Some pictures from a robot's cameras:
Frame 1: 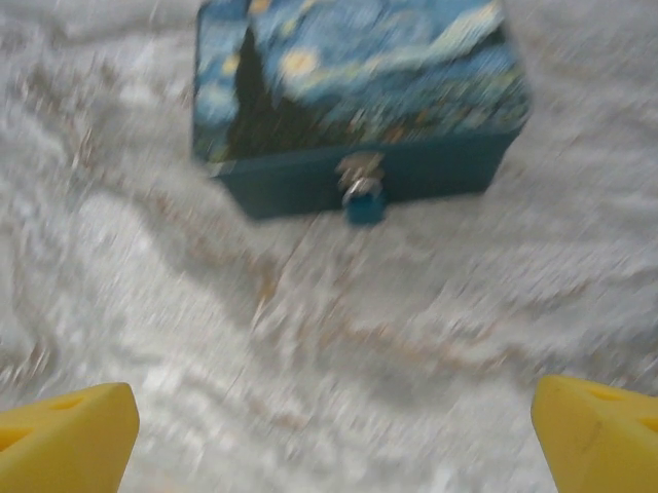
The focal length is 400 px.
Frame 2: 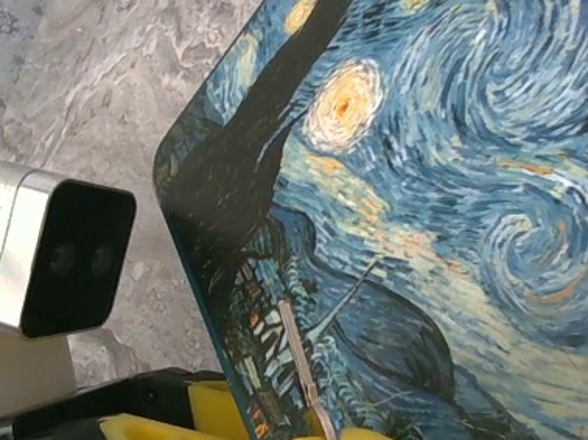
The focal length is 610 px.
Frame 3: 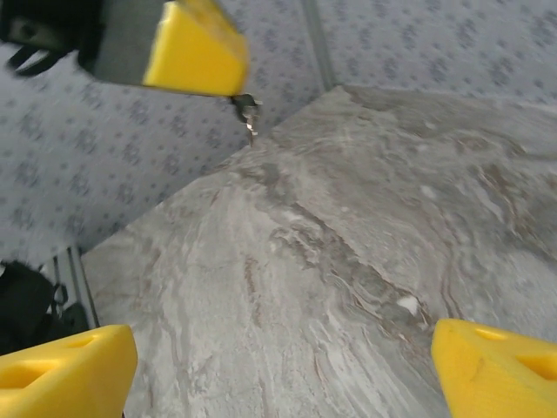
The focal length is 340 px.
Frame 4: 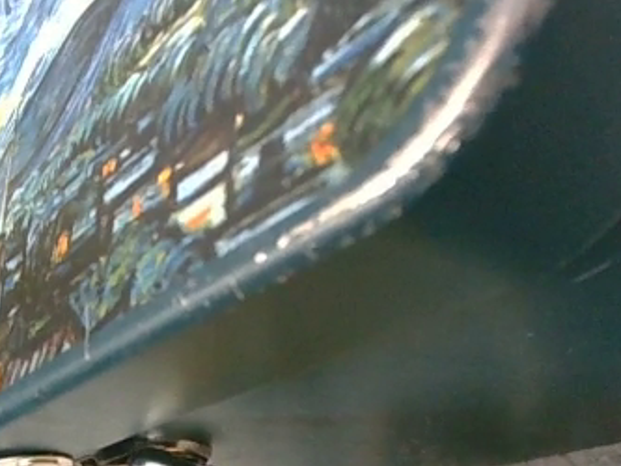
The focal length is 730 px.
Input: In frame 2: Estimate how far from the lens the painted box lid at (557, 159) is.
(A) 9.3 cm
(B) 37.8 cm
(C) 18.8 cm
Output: A
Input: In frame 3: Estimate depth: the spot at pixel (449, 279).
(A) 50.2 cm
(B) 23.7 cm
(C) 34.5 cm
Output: C
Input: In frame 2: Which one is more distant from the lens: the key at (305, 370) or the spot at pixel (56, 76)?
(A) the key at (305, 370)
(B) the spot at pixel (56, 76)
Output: B
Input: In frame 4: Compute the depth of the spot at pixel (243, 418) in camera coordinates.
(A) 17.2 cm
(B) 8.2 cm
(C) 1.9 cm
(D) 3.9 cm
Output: B
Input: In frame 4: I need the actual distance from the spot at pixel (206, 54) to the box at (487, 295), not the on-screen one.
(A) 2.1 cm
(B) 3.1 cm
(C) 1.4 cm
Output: B
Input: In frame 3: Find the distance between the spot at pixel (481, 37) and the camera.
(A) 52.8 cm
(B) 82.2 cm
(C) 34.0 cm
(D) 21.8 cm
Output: A
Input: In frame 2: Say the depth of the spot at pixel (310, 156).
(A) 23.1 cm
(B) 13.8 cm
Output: B
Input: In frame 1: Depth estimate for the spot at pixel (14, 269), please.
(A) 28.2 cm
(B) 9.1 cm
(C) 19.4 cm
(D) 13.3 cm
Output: A
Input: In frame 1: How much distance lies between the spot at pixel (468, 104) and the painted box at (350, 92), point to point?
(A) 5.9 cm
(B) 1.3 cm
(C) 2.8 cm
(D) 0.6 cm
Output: A
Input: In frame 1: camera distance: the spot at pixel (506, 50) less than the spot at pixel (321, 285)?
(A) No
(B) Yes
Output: B
